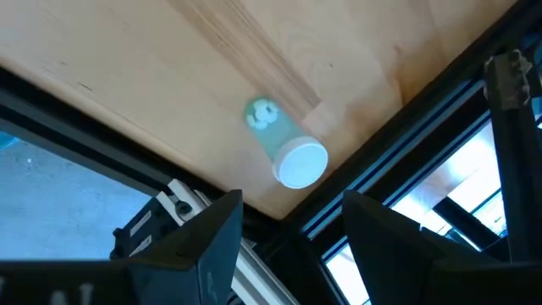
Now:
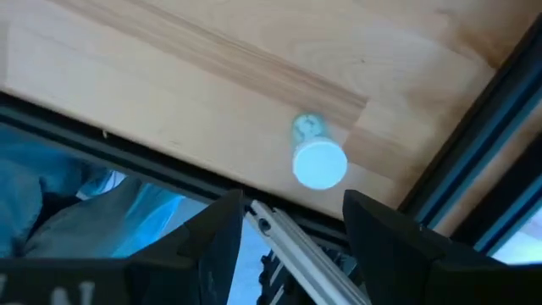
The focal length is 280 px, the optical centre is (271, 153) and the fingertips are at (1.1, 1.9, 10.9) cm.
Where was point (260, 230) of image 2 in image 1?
[176, 213]
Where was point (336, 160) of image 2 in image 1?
[318, 163]
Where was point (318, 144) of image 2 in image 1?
[310, 145]
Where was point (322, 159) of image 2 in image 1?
[307, 161]
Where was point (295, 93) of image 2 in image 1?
[263, 74]
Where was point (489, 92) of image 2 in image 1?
[397, 122]
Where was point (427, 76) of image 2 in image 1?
[365, 95]
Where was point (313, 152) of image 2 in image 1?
[303, 153]
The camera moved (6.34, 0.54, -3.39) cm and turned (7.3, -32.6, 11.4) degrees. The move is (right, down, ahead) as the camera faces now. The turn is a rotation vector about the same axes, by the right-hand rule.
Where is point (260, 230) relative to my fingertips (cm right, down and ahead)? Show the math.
Same point in image 1: (176, 213)
Lens distortion: small
With the camera's turn undone = (176, 213) rotated by (-7.3, 32.6, -11.4) degrees = (357, 253)
Disparity in x = 357 - 260 = 97 px
Pixels from centre = 357 - 271 = 86 px
Depth = (focal length × move right - pixels from centre × move ahead) / disparity = (280 × 6.34 - 86 × (-3.39)) / 97 = (1775.2 - (-291.54)) / 97 = 2066.74 / 97 = 21.3 cm
Right of the camera = (x - centre x) × depth / focal length = (260 - 271) × 21.3 / 280 = -0.8 cm
Down from the camera = (y - centre y) × depth / focal length = (230 - 153) × 21.3 / 280 = 5.9 cm
From the fingertips = (right, down, depth) - fingertips = (-0.8, 5.9, 21.3) - (1.1, 1.9, 10.9) = (-1.9, 4.0, 10.4) cm
Is that point where the fingertips would close? no
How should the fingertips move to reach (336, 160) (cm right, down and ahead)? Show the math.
Same point in image 1: (318, 163)
Lens distortion: small
With the camera's turn undone = (318, 163) rotated by (-7.3, 32.6, -11.4) degrees = (531, 176)
Disparity in x = 531 - 336 = 195 px
Pixels from centre = 531 - 271 = 260 px
Depth = (focal length × move right - pixels from centre × move ahead) / disparity = (280 × 6.34 - 260 × (-3.39)) / 195 = (1775.2 - (-881.4)) / 195 = 2656.6 / 195 = 13.6 cm
Right of the camera = (x - centre x) × depth / focal length = (336 - 271) × 13.6 / 280 = 3.2 cm
Down from the camera = (y - centre y) × depth / focal length = (160 - 153) × 13.6 / 280 = 0.3 cm
From the fingertips = (right, down, depth) - fingertips = (3.2, 0.3, 13.6) - (1.1, 1.9, 10.9) = (2.1, -1.6, 2.7) cm
Is that point where the fingertips would close? no
